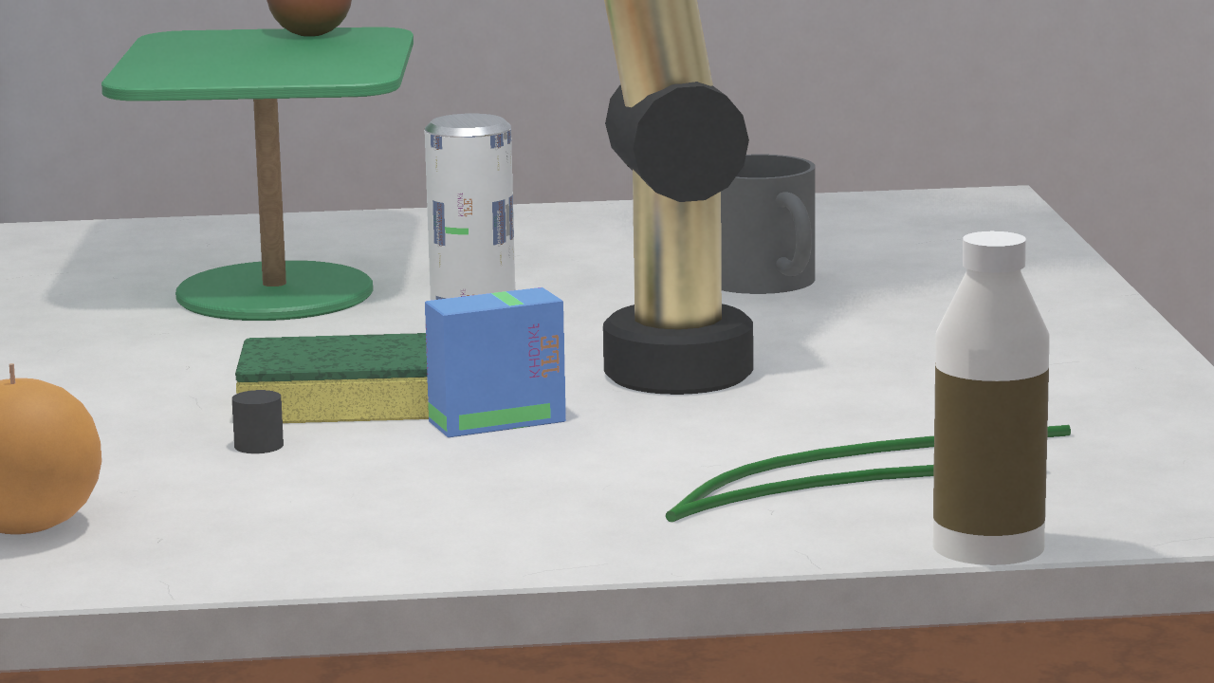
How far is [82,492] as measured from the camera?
4.891 feet

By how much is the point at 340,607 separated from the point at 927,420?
0.405m

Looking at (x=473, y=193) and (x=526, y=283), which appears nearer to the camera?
(x=473, y=193)

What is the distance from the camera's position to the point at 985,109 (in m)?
4.288

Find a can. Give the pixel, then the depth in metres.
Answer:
(469,205), 1.809 metres

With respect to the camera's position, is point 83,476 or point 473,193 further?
point 473,193

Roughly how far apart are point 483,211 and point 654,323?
0.491 ft

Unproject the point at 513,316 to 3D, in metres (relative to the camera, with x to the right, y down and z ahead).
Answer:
(-0.052, -0.014, 1.643)

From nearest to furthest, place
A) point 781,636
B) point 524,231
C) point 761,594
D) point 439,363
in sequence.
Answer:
point 761,594 < point 439,363 < point 524,231 < point 781,636

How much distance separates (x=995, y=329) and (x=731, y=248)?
533 millimetres

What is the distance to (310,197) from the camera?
509.8cm

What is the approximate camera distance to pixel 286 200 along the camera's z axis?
5.132 metres

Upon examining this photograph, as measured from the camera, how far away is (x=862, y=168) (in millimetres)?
4433

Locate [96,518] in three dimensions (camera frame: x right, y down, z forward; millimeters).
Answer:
(-262, 91, 1527)

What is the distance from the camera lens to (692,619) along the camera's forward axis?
1.428 meters

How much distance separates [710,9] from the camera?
14.848 ft

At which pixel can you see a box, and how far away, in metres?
[495, 361], 1.646 metres

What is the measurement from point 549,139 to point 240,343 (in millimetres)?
2947

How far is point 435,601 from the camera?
141.4 cm
